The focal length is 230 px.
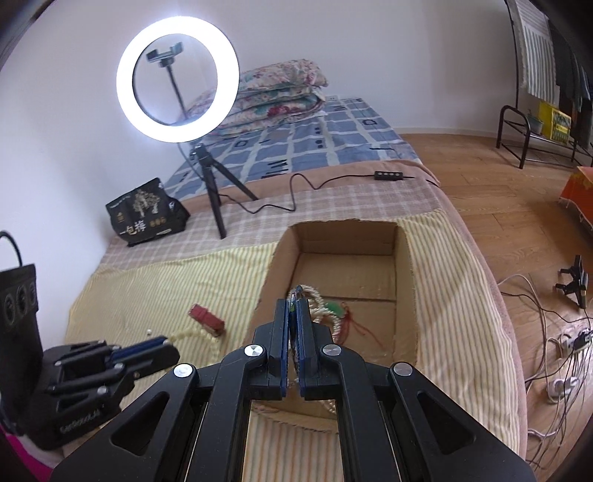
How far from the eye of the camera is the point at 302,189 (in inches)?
20.63

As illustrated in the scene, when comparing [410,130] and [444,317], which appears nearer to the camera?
[444,317]

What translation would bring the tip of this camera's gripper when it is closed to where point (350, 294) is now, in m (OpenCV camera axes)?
(0.078, 0.029, 0.170)

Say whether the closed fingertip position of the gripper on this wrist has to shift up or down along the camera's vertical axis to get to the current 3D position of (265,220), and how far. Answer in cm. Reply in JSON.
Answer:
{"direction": "up", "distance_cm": 9.0}

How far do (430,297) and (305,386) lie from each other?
0.901 ft

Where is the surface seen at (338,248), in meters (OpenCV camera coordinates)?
(0.072, 0.003, 0.346)

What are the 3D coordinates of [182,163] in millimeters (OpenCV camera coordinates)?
(-576, -436, 1049)

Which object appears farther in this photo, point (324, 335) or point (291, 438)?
point (291, 438)

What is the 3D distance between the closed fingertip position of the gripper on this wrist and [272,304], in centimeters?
16.3

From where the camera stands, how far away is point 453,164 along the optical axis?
3.345ft

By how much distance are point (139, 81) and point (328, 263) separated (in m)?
1.13

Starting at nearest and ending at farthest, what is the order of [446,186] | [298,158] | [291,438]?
[291,438] → [298,158] → [446,186]

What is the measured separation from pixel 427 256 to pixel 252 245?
30.9 centimetres

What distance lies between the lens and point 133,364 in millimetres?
113

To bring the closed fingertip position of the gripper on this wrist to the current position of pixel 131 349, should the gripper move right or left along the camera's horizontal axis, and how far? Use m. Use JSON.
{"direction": "left", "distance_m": 0.121}

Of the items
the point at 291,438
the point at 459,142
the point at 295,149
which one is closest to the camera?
the point at 291,438

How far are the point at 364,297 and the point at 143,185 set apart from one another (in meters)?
0.54

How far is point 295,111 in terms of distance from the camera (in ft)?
3.23

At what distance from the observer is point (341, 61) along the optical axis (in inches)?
43.14

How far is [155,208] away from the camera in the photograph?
49.6 centimetres

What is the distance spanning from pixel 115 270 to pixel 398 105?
1797 millimetres

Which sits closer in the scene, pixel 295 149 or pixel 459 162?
pixel 295 149

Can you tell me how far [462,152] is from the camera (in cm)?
109.3

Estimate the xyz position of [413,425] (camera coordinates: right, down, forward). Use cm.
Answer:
(3.2, 4.7, 4.0)

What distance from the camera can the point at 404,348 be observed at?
20.5cm

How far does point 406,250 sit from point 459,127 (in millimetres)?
1782

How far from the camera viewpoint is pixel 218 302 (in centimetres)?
35.1
